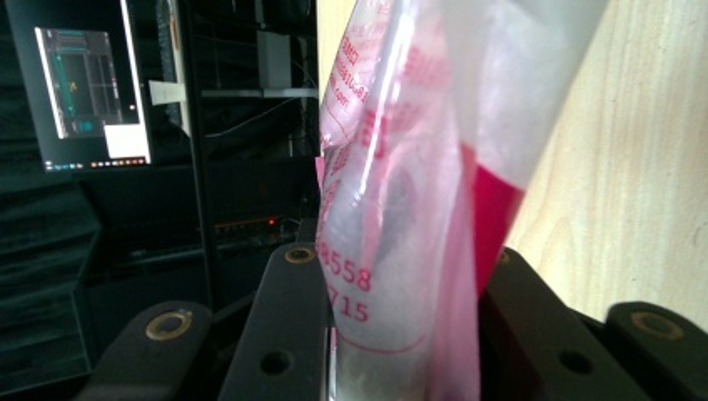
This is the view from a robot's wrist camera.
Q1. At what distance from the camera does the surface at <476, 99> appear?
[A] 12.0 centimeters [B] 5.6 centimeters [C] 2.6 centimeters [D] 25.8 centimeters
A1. B

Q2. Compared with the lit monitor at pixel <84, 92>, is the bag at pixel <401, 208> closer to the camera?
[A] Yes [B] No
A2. A

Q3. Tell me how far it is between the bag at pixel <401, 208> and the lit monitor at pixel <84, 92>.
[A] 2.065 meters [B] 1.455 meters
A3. A

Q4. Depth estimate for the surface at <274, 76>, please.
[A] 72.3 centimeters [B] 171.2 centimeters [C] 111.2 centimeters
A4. B

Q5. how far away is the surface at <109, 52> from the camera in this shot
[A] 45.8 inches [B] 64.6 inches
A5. B

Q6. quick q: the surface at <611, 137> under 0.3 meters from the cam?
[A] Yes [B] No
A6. A

